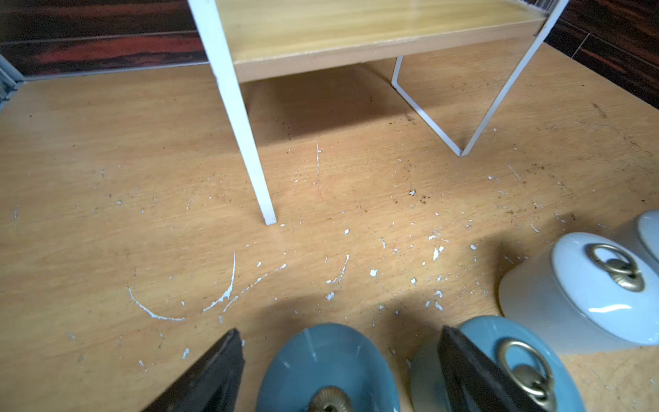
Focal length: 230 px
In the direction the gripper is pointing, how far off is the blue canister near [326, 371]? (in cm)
1.0
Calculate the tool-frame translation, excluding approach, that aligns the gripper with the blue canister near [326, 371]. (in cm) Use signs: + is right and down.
-0.6, 3.7
